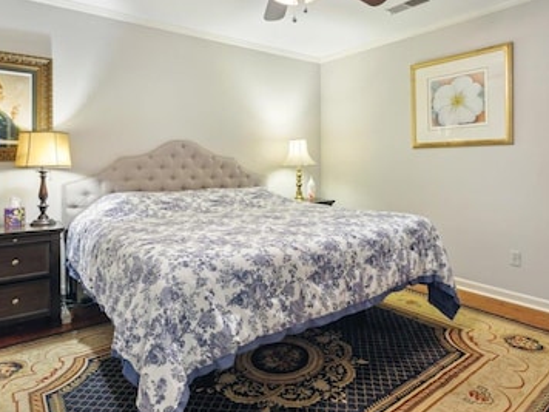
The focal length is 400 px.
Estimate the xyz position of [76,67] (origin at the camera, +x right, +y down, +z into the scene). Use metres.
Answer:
(-1.68, -1.20, 3.40)

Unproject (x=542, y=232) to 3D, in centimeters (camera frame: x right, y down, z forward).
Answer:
(217, 20, 312)

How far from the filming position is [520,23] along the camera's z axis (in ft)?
10.1

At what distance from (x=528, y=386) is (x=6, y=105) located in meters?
3.95

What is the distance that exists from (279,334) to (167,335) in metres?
0.57

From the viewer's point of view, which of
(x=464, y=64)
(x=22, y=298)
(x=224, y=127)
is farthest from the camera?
(x=224, y=127)

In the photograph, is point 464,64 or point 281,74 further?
point 281,74

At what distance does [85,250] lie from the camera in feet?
9.15

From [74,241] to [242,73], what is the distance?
2.44m

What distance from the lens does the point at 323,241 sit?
2.23 metres

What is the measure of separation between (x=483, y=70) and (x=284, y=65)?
2.25 metres

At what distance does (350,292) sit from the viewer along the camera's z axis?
2.28 meters

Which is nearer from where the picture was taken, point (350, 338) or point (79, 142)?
point (350, 338)

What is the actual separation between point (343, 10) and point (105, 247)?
2746 mm

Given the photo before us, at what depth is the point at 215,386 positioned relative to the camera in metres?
2.21

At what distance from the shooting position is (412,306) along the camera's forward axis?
3289 mm

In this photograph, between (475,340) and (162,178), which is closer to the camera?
(475,340)

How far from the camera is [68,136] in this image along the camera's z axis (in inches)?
132

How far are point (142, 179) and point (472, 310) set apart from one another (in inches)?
120

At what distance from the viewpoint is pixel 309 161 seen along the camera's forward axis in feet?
14.8

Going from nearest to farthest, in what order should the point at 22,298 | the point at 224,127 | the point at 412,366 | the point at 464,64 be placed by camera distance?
the point at 412,366 → the point at 22,298 → the point at 464,64 → the point at 224,127

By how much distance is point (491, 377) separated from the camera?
2.21m

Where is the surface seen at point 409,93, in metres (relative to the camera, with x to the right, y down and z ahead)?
(1.42, -1.19, 3.97)
